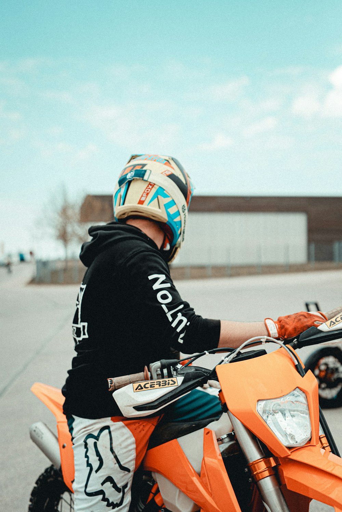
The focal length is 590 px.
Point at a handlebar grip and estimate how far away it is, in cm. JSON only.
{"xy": [125, 380], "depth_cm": 162.3}
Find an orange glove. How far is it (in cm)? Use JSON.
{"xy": [293, 324], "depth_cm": 169.1}
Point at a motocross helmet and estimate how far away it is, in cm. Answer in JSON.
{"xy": [155, 196], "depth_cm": 197.1}
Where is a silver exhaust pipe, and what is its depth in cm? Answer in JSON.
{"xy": [46, 442], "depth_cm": 219.2}
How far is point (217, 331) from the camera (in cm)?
172.5
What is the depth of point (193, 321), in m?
1.705
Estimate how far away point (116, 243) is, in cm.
185.2
